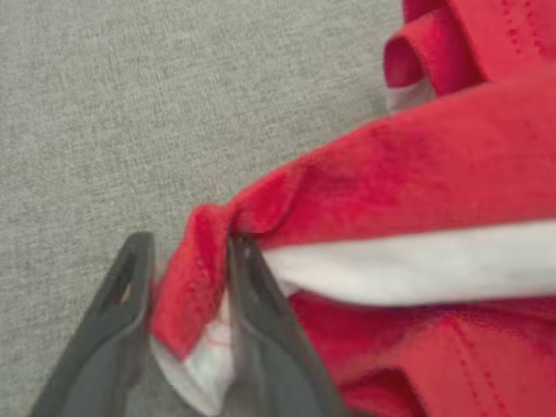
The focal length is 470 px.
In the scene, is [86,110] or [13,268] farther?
[86,110]

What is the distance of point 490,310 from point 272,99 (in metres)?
0.081

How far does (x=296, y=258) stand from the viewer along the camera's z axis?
9.6 centimetres

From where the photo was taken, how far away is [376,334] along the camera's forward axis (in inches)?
3.85

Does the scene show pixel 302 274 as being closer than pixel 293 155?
Yes

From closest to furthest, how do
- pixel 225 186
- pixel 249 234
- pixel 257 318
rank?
pixel 257 318 < pixel 249 234 < pixel 225 186

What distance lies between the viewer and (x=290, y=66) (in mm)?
151

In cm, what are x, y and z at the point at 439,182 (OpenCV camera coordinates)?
(2.6, -0.4, 8.6)

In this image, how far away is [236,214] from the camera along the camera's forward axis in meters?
0.099

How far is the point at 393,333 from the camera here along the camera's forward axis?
0.318ft

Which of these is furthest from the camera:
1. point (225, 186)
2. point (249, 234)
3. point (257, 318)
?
point (225, 186)

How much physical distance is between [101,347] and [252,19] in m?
0.132

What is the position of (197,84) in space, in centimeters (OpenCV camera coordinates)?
(-2.5, -3.9, 14.7)

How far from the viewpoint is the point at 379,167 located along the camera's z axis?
0.089 meters

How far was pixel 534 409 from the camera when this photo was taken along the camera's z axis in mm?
93

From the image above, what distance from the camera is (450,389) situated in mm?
88

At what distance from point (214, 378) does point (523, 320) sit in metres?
0.062

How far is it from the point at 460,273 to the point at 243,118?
0.250 ft

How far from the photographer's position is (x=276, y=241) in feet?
0.324

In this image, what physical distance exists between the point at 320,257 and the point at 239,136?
5.4 cm

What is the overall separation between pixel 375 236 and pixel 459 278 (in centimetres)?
1.5

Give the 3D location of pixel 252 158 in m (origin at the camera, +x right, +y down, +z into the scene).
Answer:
(-0.007, -0.014, 0.131)

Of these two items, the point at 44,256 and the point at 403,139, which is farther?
the point at 44,256
